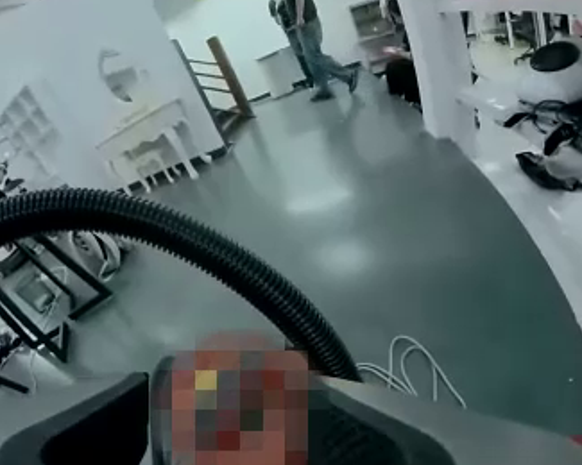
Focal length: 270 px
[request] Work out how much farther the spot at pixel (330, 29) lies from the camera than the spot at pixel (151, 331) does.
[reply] 9.3 ft
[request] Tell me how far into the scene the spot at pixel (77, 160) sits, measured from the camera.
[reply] 8.5 ft
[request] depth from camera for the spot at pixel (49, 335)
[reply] 3.7 ft
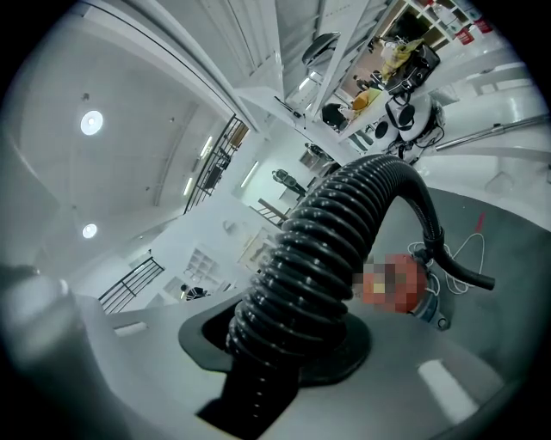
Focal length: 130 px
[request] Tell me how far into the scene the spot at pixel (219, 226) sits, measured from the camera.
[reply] 10.5 ft
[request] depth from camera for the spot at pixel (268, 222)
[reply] 10.1 ft
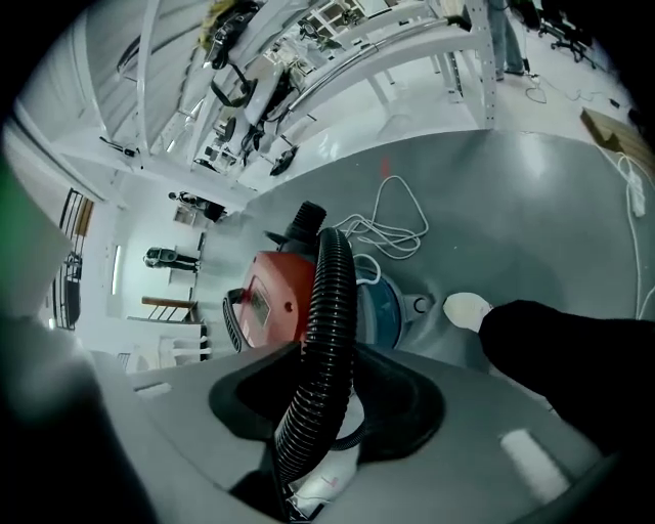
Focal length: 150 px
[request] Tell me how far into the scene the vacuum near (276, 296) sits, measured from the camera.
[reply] 0.6 ft
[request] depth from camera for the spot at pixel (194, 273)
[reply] 11.4 ft
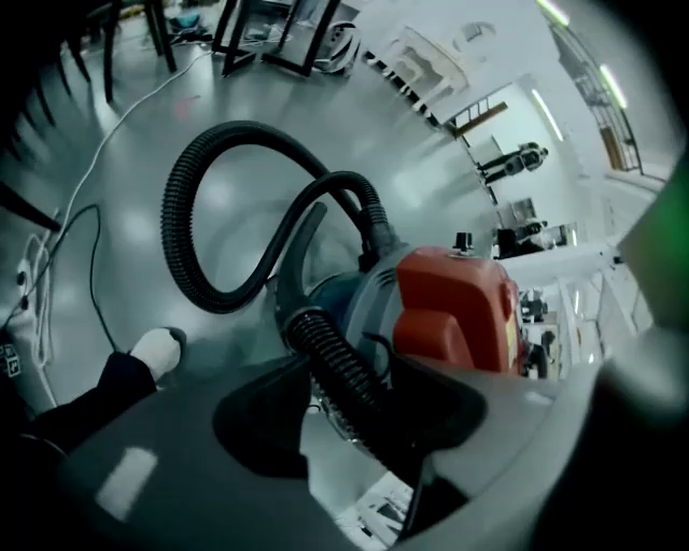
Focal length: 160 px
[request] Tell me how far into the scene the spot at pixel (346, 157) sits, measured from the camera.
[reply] 2.0 ft
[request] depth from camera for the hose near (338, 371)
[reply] 0.3 ft
